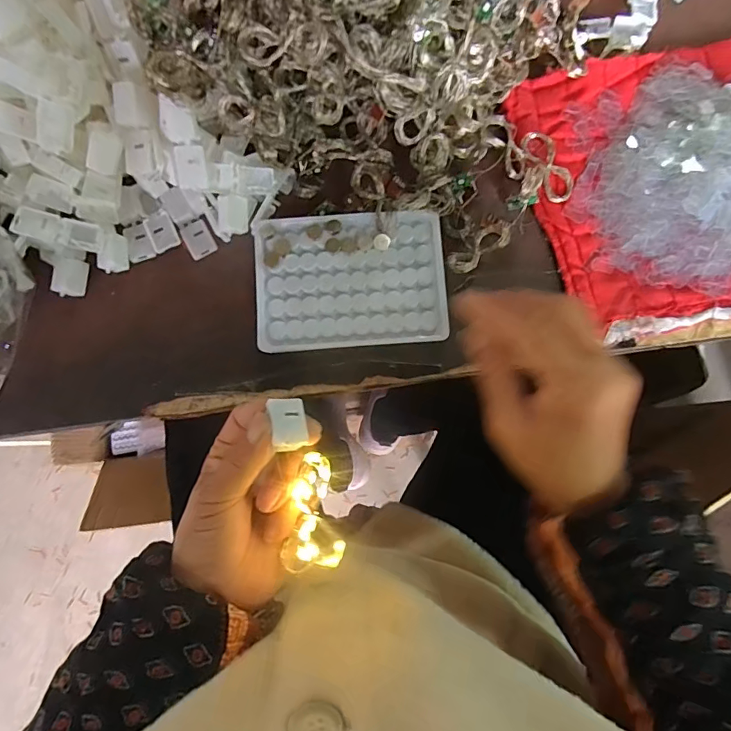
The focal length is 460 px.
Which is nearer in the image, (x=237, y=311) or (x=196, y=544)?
(x=196, y=544)

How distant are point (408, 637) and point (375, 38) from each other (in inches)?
12.66

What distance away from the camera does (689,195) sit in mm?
332

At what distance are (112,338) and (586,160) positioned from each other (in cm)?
37.8

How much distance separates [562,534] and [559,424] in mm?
66

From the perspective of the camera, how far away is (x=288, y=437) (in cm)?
24.2

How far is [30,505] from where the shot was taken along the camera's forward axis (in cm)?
102.4

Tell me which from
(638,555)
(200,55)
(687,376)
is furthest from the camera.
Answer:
(687,376)

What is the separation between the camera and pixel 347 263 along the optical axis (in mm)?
327

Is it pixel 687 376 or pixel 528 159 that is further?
pixel 687 376

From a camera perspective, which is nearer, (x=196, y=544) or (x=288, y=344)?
(x=196, y=544)

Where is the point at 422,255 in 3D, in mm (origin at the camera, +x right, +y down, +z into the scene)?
(40, -78, 328)

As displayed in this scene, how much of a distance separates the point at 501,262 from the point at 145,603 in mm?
313

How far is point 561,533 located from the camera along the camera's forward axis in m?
0.26

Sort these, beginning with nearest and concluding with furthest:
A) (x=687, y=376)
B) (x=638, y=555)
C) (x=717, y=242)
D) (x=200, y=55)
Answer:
1. (x=638, y=555)
2. (x=200, y=55)
3. (x=717, y=242)
4. (x=687, y=376)

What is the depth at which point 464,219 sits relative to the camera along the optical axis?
347mm

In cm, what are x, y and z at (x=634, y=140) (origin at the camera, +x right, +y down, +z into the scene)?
(20.0, -16.7, 34.6)

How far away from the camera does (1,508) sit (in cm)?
102.5

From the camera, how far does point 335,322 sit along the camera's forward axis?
32.1 centimetres

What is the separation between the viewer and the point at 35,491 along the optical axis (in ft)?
3.36

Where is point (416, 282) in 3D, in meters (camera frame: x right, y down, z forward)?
(0.036, -0.058, 0.325)

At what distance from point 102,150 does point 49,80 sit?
46 mm

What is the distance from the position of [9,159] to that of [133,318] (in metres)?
0.13
